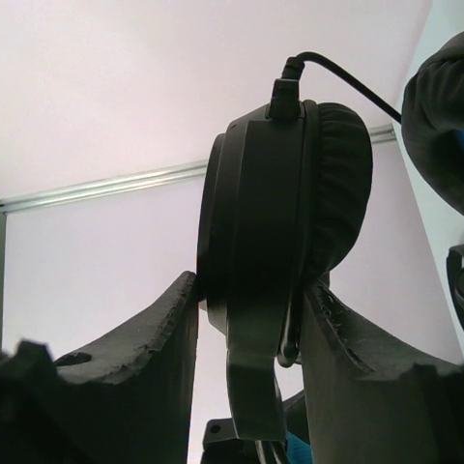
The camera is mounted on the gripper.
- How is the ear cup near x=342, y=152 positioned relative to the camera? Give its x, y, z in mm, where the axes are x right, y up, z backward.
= (29, 25, -131)
